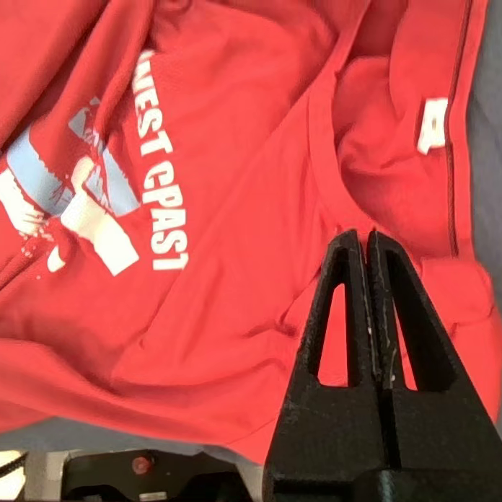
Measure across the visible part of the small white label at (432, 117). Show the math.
True size: about 2.8 cm
Opposite edges: (431, 147), (434, 98)
Size in pixels = sqrt((434 - 431)^2 + (147 - 98)^2) = 49 px
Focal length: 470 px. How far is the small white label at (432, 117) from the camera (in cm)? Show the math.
Depth = focal length * true size / size in pixels = 470 * 2.8 / 49 = 26.9 cm
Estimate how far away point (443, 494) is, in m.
0.066
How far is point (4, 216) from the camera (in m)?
0.311
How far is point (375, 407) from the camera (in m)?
0.082
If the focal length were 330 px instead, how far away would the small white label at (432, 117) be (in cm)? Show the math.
Depth = focal length * true size / size in pixels = 330 * 2.8 / 49 = 18.9 cm
